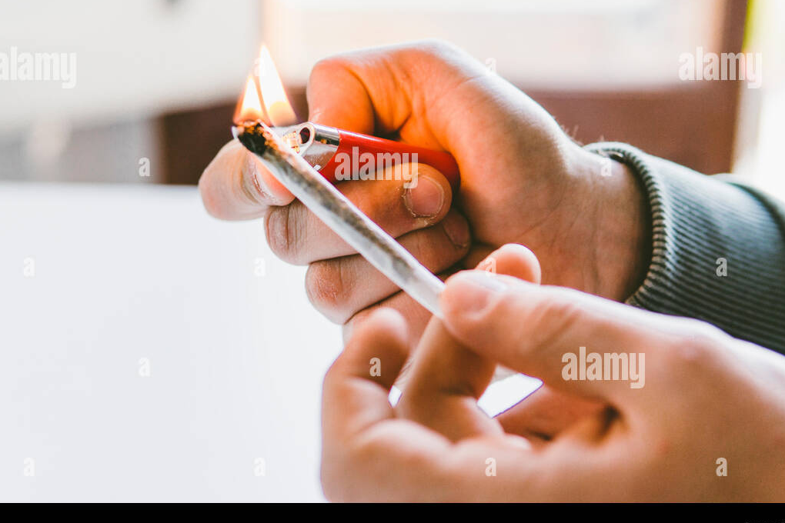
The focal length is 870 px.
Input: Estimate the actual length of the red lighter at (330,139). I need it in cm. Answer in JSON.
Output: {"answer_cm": 8.3}
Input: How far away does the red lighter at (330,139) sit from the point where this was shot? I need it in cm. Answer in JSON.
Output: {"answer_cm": 29.9}
